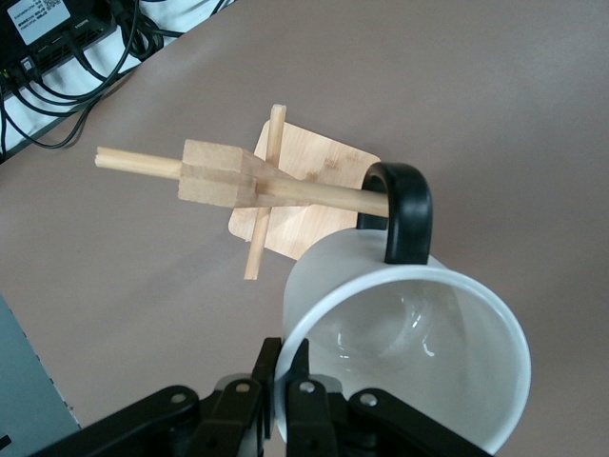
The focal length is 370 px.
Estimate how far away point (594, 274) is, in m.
0.456
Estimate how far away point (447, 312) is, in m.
0.189
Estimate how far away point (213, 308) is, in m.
0.508
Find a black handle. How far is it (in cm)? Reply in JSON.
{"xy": [403, 214], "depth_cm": 13.4}
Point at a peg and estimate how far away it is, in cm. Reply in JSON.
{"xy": [314, 197], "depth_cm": 16.7}
